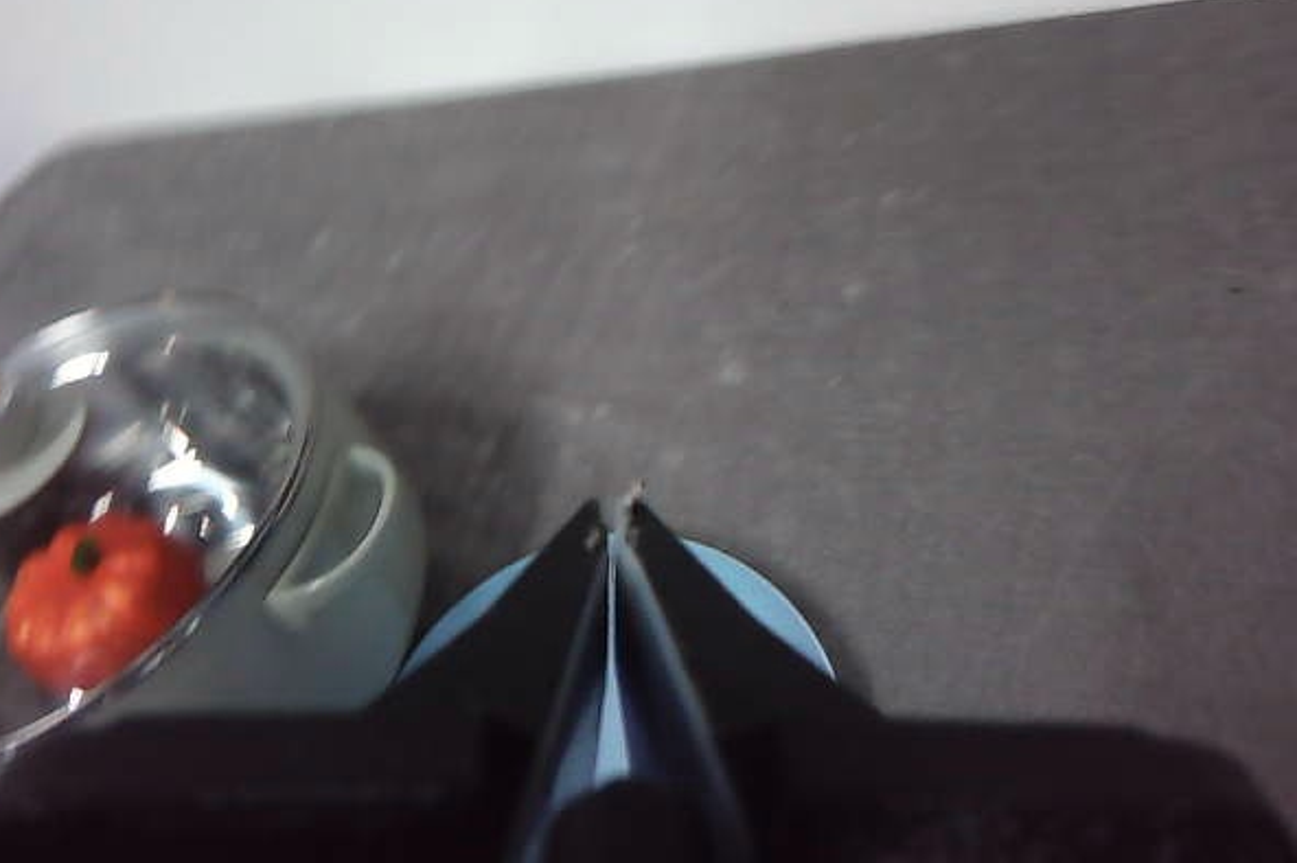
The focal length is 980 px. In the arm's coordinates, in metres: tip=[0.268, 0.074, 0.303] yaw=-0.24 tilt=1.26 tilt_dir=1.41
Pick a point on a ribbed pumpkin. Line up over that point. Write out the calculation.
Ribbed pumpkin: at (99, 596)
Where the gripper would land: below the picture
Gap right in the picture: about -0.258 m
Gap up in the picture: about 0.157 m
Picture right, in the arm's axes = (cos(yaw), sin(yaw)) = (cos(-0.24), sin(-0.24)) = (0.971, -0.238)
Picture up, in the arm's axes = (-sin(yaw), cos(yaw)) = (0.238, 0.971)
Move = gap right * picture right + gap up * picture up = -0.258 * (0.971, -0.238) + 0.157 * (0.238, 0.971) = (-0.213, 0.214) m
New position = tip + move = (0.268, 0.074) + (-0.213, 0.214) = (0.055, 0.288) m
Length of the move = sqrt((-0.213)^2 + 0.214^2) = 0.302 m
Lined up before moving (within 0.02 m)? 0.302 >= 0.02, so no
